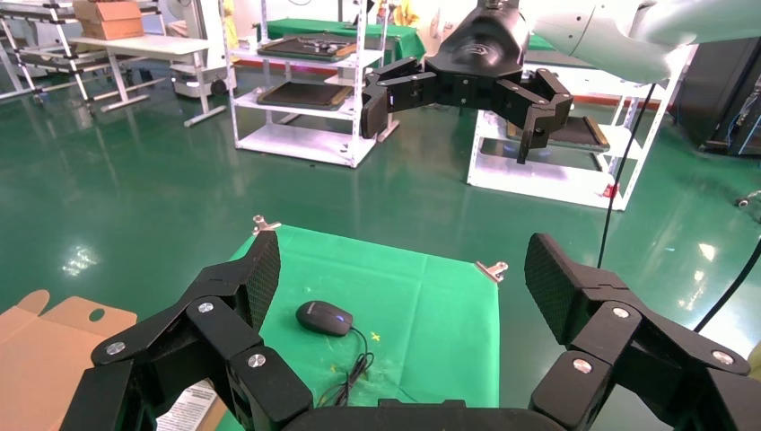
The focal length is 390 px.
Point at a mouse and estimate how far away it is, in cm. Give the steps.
Pixel: (320, 316)
Edge pixels: (298, 309), (350, 327)
Size in the image = sqrt((350 - 298)^2 + (327 - 309)^2) = 55 px
Actual size: about 10.3 cm
Depth = focal length * actual size / size in the image = 390 * 10.3 / 55 = 73.0 cm
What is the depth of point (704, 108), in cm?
323.0
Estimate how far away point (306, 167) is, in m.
2.764
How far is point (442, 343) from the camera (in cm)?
71.5
